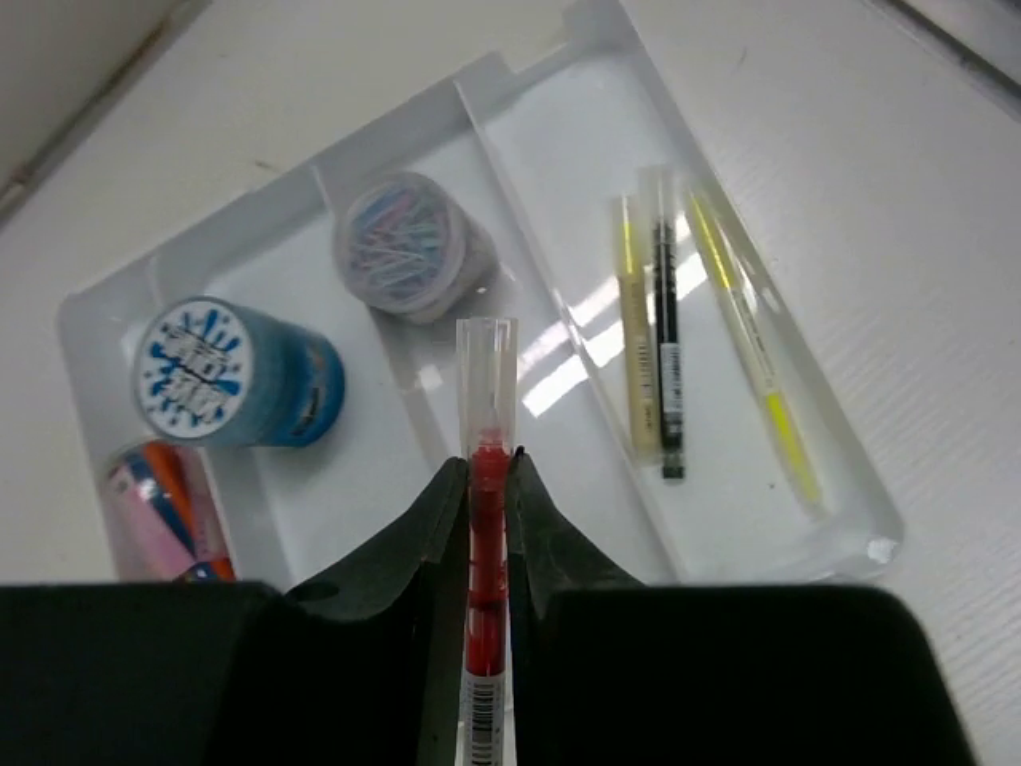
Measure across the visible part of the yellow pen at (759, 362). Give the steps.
Real size ≈ 14.6 cm
Endpoints: (692, 190), (816, 505)
Size in the image = sqrt((816 - 692)^2 + (505 - 190)^2) = 339 px
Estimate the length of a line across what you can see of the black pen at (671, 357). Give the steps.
Real size ≈ 14.2 cm
Endpoints: (659, 166), (680, 477)
Size in the image = sqrt((680 - 659)^2 + (477 - 166)^2) = 312 px
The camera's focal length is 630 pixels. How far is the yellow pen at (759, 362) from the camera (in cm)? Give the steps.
Depth = focal length * real size / size in the image = 630 * 14.6 / 339 = 27.1 cm
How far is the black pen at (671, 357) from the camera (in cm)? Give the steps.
Depth = focal length * real size / size in the image = 630 * 14.2 / 312 = 28.7 cm
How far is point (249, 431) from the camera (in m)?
0.267
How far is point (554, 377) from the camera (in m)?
0.293
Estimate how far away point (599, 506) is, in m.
0.281
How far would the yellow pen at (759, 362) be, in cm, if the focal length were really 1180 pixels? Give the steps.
Depth = focal length * real size / size in the image = 1180 * 14.6 / 339 = 50.8 cm
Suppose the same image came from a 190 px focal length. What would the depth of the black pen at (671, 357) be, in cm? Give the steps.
Depth = focal length * real size / size in the image = 190 * 14.2 / 312 = 8.6 cm
